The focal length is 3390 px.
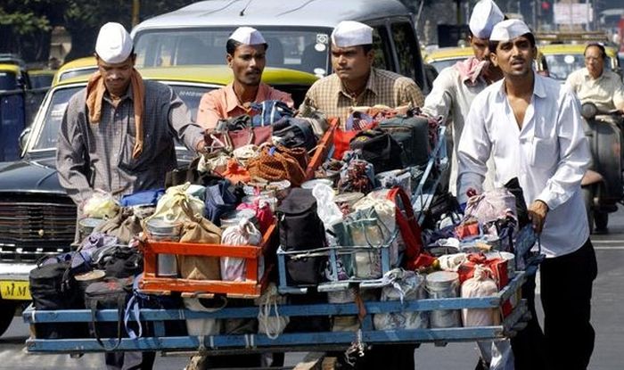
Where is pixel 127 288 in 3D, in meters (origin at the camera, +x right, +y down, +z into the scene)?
(-0.75, 0.42, 13.80)

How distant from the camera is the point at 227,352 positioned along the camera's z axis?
13.6m

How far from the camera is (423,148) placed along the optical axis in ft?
52.9

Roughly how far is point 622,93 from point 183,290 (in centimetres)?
2388

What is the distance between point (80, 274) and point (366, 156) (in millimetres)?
1721

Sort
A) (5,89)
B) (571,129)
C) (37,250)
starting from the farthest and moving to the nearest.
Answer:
(5,89) → (37,250) → (571,129)

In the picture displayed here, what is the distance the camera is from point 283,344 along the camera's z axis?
13.6 metres

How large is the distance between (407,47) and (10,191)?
889 centimetres

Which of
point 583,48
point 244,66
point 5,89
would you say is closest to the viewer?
point 244,66

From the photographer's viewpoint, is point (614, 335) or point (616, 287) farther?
point (616, 287)

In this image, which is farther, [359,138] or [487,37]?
[487,37]

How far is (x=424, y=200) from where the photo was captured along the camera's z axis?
16.0 m

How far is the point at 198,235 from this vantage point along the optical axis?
13312 mm

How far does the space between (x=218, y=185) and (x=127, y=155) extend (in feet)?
12.0

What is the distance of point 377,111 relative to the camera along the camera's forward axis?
677 inches

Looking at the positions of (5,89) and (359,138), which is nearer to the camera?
(359,138)

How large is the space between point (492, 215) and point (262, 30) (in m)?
14.3

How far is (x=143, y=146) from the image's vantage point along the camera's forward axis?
17.6 meters

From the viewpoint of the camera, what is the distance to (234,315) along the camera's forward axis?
1342 cm

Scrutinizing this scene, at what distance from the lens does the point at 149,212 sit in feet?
48.4

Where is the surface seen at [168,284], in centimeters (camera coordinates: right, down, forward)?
(-56, 39, 1324)

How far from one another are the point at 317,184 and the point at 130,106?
11.4ft

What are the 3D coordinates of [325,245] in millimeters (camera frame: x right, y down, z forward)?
(55, 241, 13445)
